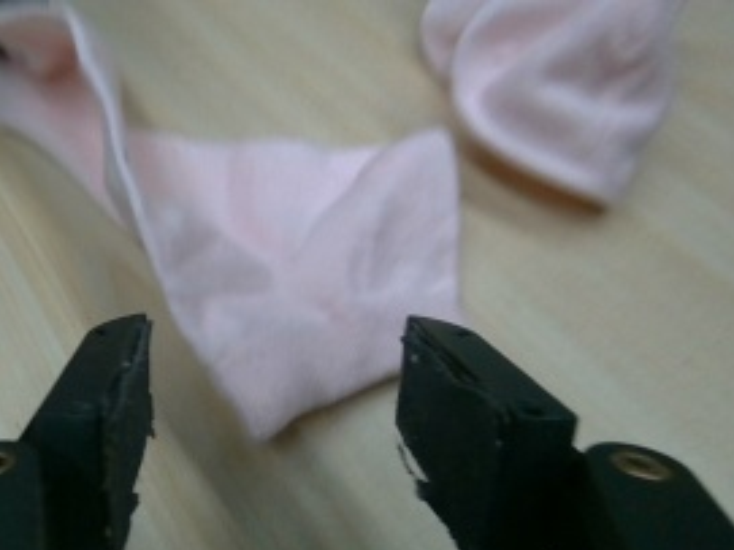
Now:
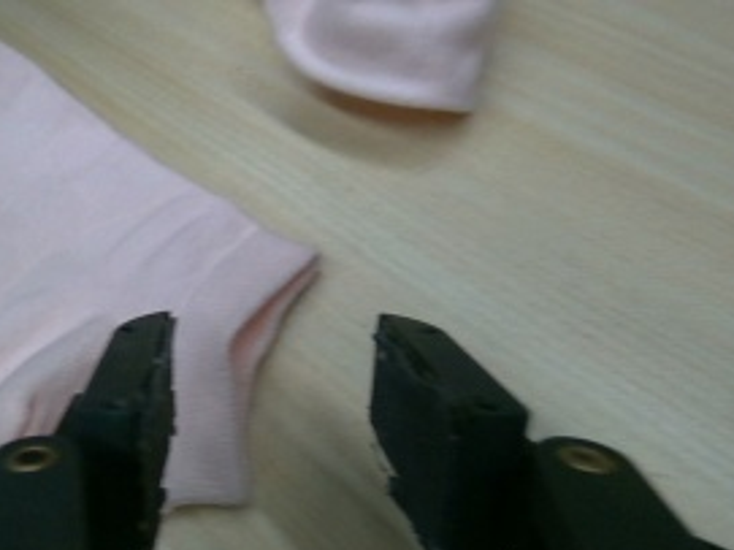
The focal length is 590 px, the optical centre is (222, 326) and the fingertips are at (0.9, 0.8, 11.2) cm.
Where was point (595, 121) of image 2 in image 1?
[723, 248]
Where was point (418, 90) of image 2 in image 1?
[581, 177]
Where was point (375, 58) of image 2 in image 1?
[547, 138]
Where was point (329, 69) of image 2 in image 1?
[500, 135]
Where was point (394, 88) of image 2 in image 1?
[559, 168]
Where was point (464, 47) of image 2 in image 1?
[628, 152]
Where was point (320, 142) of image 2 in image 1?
[467, 198]
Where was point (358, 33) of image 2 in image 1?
[538, 112]
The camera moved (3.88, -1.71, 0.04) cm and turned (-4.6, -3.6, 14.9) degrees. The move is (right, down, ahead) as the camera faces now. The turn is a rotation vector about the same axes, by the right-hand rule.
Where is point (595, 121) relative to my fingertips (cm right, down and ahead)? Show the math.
In image 1: (723, 248)
Lens distortion: small
Corrected for the turn = (723, 248) rotated by (4.6, 3.6, -14.9) degrees = (756, 51)
Disparity in x = 756 − 595 = 161 px
Pixels from centre = 756 − 222 = 534 px
Depth = (focal length × move right − pixels from centre × move ahead) ÷ disparity = (590 × 3.88 − 534 × 0.04) ÷ 161 = (2289.2 − 21.36) ÷ 161 = 2267.84 ÷ 161 = 14.1 cm
Right of the camera = (x − centre x) × depth ÷ focal length = (595 − 222) × 14.1 ÷ 590 = 8.9 cm
Down from the camera = (y − centre y) × depth ÷ focal length = (121 − 326) × 14.1 ÷ 590 = -4.9 cm
Offset = (right, down, depth) − fingertips = (8.9, -4.9, 14.1) − (0.9, 0.8, 11.2) = (8.0, -5.7, 2.9) cm
Between the fingers? no
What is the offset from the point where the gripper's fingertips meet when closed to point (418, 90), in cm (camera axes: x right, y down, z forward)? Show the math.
In image 1: (581, 177)
Lens distortion: small
Corrected for the turn = (581, 177) rotated by (4.6, 3.6, -14.9) degrees = (584, 19)
Disparity in x = 584 − 418 = 166 px
Pixels from centre = 584 − 222 = 362 px
Depth = (focal length × move right − pixels from centre × move ahead) ÷ disparity = (590 × 3.88 − 362 × 0.04) ÷ 166 = (2289.2 − 14.48) ÷ 166 = 2274.72 ÷ 166 = 13.7 cm
Right of the camera = (x − centre x) × depth ÷ focal length = (418 − 222) × 13.7 ÷ 590 = 4.6 cm
Down from the camera = (y − centre y) × depth ÷ focal length = (90 − 326) × 13.7 ÷ 590 = -5.5 cm
Offset = (right, down, depth) − fingertips = (4.6, -5.5, 13.7) − (0.9, 0.8, 11.2) = (3.7, -6.3, 2.5) cm
Between the fingers? no
